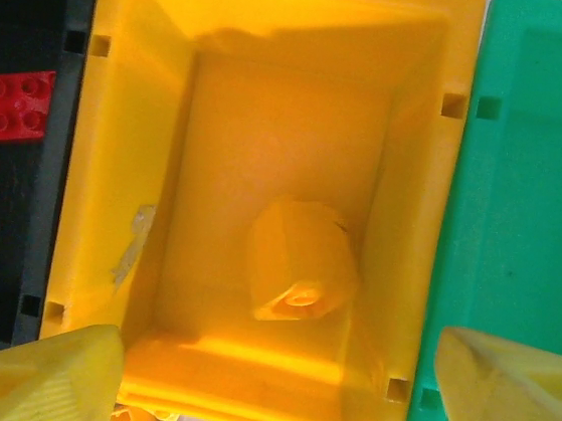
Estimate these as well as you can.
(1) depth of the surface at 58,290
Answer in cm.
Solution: 12.8 cm
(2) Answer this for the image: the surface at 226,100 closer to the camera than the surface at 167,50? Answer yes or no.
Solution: no
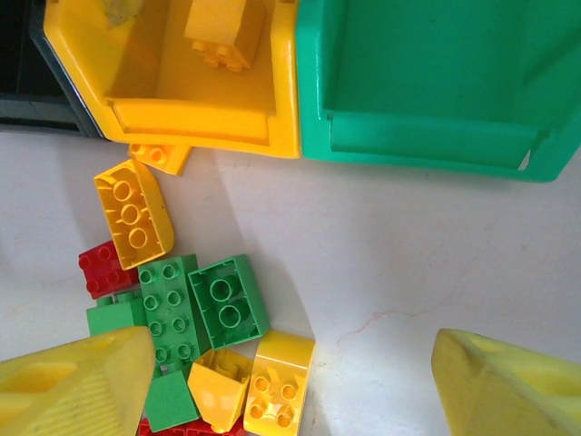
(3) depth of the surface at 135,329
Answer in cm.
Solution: 8.7 cm
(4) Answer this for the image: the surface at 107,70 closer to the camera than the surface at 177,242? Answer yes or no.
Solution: yes
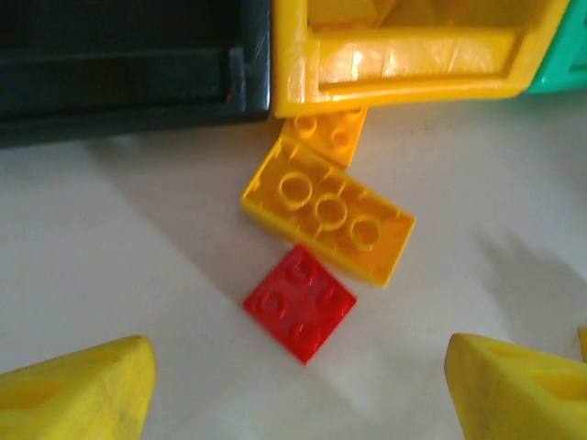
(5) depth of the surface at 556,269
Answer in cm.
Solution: 18.3 cm
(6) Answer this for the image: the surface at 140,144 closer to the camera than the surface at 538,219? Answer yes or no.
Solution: yes
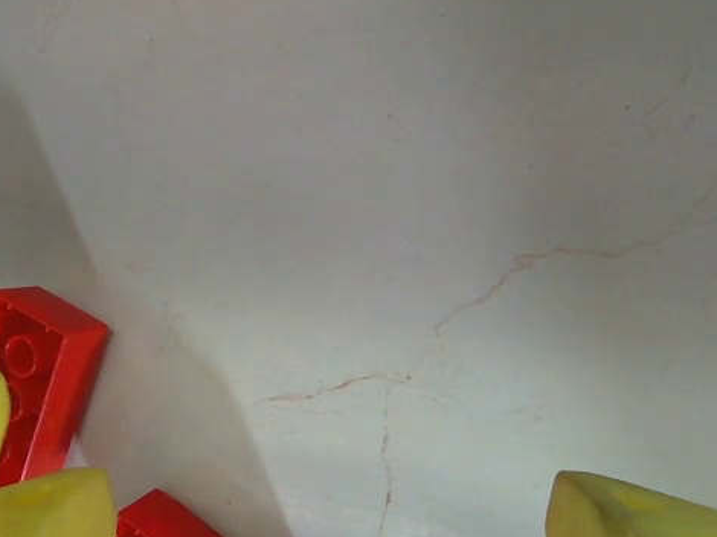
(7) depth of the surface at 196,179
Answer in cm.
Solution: 18.1 cm
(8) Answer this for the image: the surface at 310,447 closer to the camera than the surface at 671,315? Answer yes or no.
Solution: no
